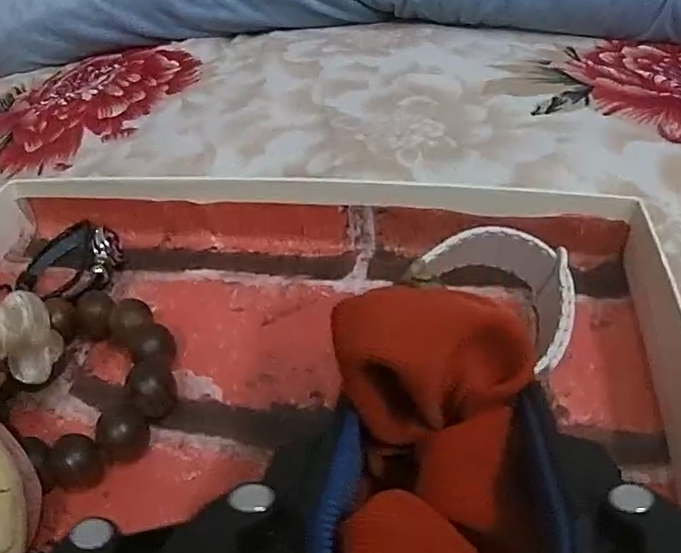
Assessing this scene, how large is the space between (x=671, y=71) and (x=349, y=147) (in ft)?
1.006

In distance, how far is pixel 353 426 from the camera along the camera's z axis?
104 mm

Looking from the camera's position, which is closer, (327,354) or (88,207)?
(327,354)

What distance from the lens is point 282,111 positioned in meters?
0.375

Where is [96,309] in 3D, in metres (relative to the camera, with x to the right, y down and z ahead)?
(-0.102, 0.014, 0.210)

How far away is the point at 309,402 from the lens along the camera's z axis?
0.186 meters

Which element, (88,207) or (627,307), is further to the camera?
(88,207)

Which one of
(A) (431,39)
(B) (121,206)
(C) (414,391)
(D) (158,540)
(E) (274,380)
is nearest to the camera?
(D) (158,540)

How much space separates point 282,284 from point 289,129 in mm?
154

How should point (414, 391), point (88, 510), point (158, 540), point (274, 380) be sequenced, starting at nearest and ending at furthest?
1. point (158, 540)
2. point (414, 391)
3. point (88, 510)
4. point (274, 380)

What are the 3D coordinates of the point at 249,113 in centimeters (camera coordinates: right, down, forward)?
(-6.8, -11.6, 37.8)

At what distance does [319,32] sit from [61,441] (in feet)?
1.574

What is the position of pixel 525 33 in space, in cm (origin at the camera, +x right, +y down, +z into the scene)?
(17.7, -24.2, 47.9)

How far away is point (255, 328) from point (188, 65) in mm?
387

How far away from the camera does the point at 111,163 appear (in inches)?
13.77

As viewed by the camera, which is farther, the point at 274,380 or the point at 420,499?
the point at 274,380

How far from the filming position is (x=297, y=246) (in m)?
0.250

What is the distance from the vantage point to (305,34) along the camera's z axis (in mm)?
522

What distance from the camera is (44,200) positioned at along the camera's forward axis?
27.5cm

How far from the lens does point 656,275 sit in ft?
0.579

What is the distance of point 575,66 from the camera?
40.7cm

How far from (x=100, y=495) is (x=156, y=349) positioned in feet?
0.188

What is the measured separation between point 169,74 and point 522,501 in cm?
50.9
